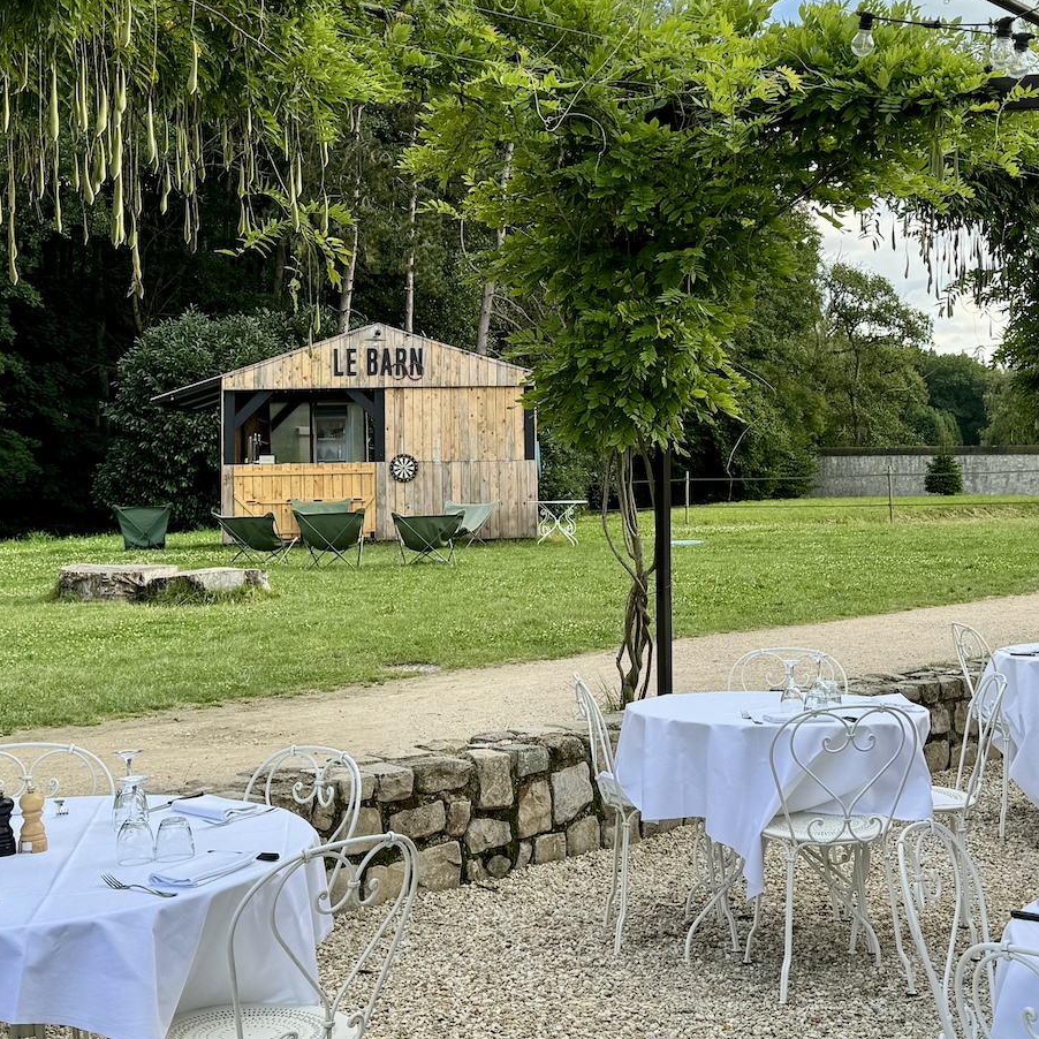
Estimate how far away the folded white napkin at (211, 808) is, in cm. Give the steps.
Edge pixels: (171, 810), (263, 810)
Actual span ≈ 22.6 cm
Span in pixels = 263 - 171 = 92 px
Focal length ≈ 1650 px
Depth = focal length × actual span / span in pixels = 1650 × 22.6 / 92 = 405.3 cm
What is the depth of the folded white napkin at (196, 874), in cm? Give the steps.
Edge pixels: (148, 887), (251, 853)
Actual span ≈ 22.9 cm
Span in pixels = √((251 - 148)² + (887 - 853)²) = 108 px
Depth = focal length × actual span / span in pixels = 1650 × 22.9 / 108 = 349.9 cm
